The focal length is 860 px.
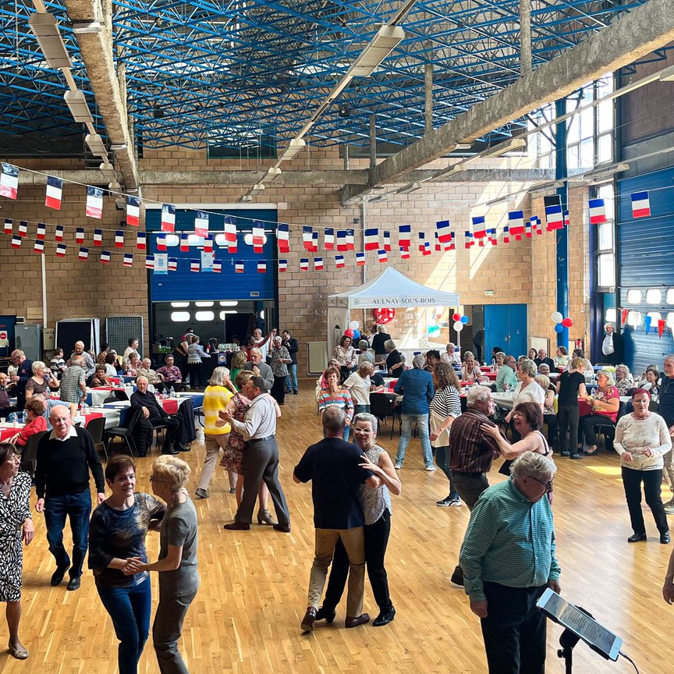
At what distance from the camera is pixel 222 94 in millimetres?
17968

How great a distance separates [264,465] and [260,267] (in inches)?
637

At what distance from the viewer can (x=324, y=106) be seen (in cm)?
1205

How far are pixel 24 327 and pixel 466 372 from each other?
12634 mm

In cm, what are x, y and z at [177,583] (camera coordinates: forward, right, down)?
(395, -73, 112)

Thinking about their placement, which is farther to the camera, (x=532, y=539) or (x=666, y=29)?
(x=666, y=29)

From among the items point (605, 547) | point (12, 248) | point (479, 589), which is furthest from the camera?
point (12, 248)

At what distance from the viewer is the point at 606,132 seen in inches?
754

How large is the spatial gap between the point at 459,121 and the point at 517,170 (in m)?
7.20

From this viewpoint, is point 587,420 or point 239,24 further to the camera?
point 239,24

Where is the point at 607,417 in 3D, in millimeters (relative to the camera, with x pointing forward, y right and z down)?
(11567, 3629, 1082)

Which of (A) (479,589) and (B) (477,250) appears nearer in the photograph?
(A) (479,589)

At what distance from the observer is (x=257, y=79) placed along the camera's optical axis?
17136 mm

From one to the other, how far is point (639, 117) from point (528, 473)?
1616cm

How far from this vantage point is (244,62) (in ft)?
51.8

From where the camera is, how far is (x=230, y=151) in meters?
23.3

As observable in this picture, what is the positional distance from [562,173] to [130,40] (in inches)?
432

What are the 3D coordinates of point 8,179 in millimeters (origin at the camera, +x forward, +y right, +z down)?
(11232, -4290, -2068)

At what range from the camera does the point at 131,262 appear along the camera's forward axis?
21391 mm

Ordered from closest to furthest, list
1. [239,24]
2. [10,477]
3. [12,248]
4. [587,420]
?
[10,477], [587,420], [239,24], [12,248]

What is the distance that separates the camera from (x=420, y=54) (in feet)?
52.1

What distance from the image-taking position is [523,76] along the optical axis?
1118 centimetres

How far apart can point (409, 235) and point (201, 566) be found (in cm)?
1621
